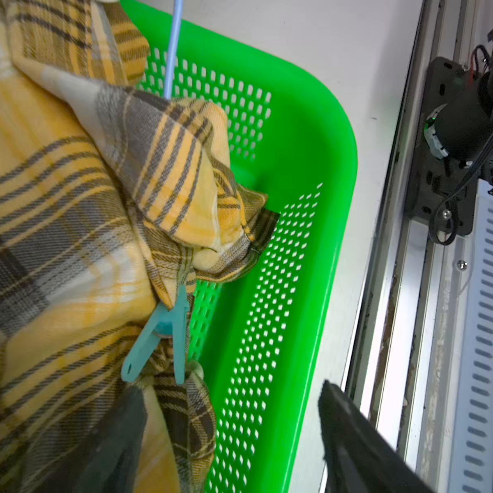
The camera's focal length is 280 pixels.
The gripper's vertical error to the green basket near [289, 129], expressed in its own frame, is 6.5 cm up.
Looking down the gripper's axis, the fingertips are behind the green basket by 16.2 cm.
The gripper's remaining advance to be level with the teal clothespin is 4.8 cm.
The lateral correction needed for the green basket is to the right.
The lateral shift required before the jaws line up with the teal clothespin is 3.5 cm to the left.
